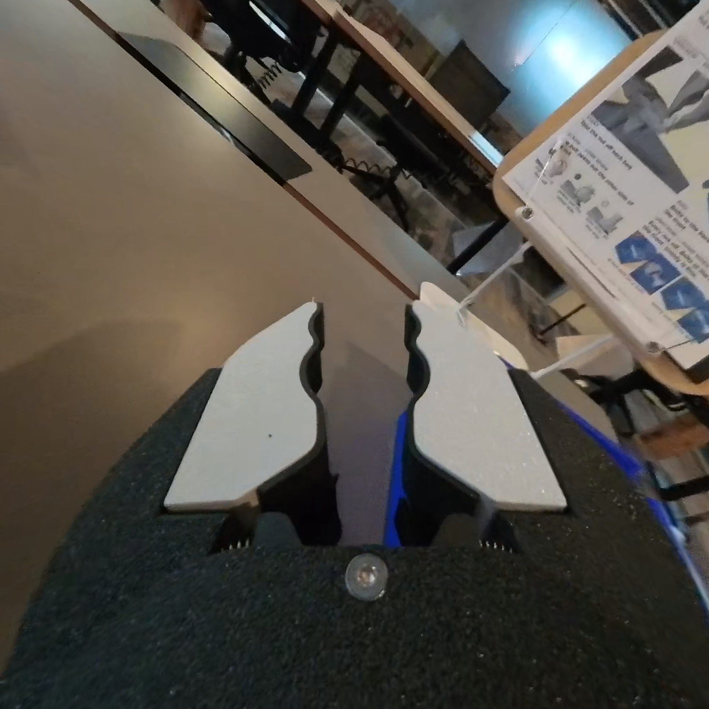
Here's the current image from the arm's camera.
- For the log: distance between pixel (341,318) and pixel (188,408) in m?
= 0.279
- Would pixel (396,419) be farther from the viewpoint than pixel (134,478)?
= yes
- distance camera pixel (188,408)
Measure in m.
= 0.082
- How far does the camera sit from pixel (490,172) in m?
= 1.425
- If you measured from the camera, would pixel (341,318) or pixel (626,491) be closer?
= pixel (626,491)
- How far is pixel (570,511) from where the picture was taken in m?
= 0.060
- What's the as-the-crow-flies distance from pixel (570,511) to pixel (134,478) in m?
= 0.078
